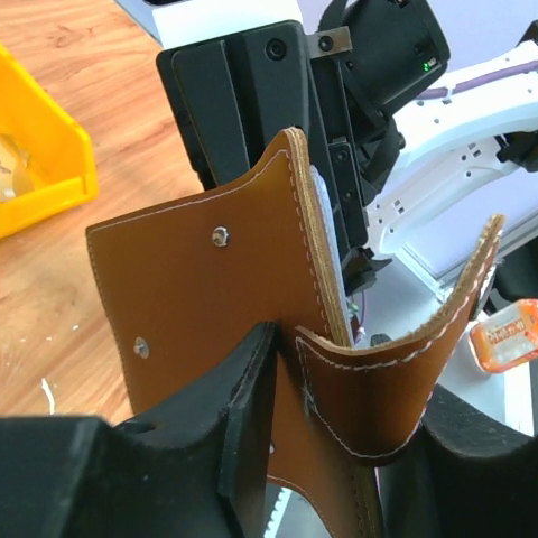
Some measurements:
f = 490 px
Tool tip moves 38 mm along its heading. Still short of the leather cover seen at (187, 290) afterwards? No.
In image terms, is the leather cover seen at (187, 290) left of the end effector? Yes.
